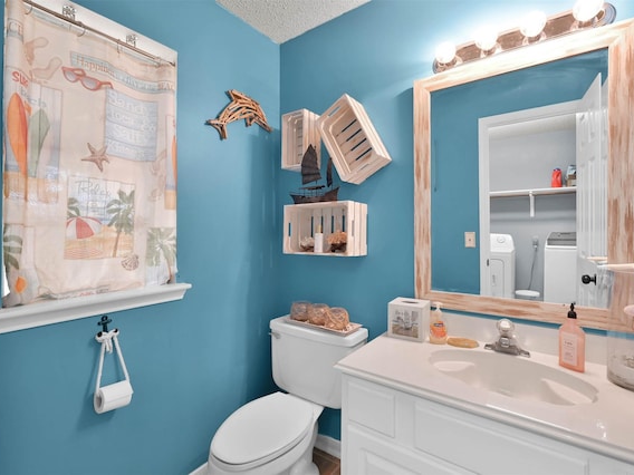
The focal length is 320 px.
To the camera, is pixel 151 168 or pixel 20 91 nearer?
pixel 20 91

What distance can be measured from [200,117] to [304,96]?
25.4 inches

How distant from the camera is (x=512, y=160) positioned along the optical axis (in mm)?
1264

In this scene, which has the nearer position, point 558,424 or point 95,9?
point 558,424

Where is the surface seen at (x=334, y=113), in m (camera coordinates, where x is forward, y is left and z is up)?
(1.65, -0.09, 0.64)

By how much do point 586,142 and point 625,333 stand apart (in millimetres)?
659

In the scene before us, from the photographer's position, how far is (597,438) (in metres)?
0.72

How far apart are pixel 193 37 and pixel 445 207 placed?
4.68ft

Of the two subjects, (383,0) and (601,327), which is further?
(383,0)

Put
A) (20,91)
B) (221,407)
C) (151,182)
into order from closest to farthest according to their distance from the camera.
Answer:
1. (20,91)
2. (151,182)
3. (221,407)

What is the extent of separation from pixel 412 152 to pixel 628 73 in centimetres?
76

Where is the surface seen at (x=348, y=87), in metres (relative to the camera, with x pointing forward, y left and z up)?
(1.73, -0.17, 0.80)

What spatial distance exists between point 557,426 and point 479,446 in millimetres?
207

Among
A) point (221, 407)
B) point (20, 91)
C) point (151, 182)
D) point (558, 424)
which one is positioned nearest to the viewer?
point (558, 424)

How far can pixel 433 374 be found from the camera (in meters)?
1.04

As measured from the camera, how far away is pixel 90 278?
1.21 metres

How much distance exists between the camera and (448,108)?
1409 mm

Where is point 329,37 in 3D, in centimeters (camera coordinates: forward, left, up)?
(179, -7, 111)

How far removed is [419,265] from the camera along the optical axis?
1.48m

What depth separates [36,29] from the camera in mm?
1085

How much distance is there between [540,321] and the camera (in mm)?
1212

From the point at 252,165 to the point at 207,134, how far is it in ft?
1.03

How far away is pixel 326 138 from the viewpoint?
5.46 ft
